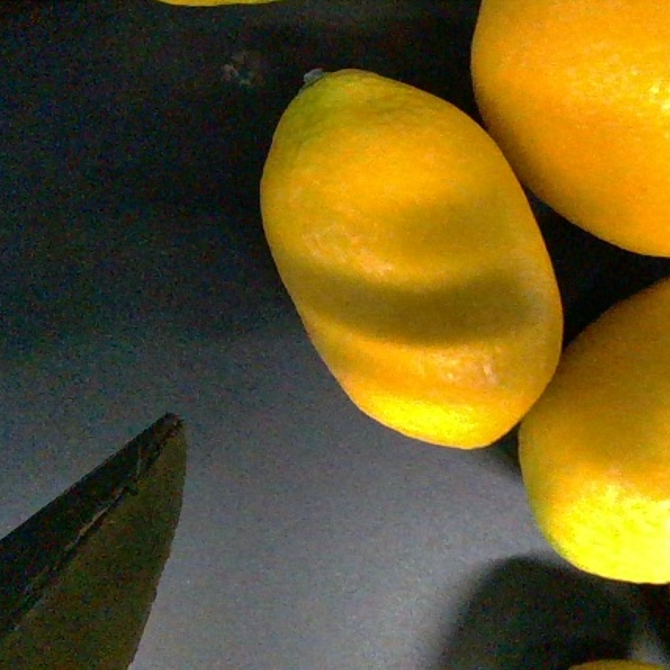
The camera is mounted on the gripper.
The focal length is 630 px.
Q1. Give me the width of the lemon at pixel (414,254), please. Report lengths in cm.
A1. 5.2cm.

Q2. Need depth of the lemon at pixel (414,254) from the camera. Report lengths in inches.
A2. 4.4in.

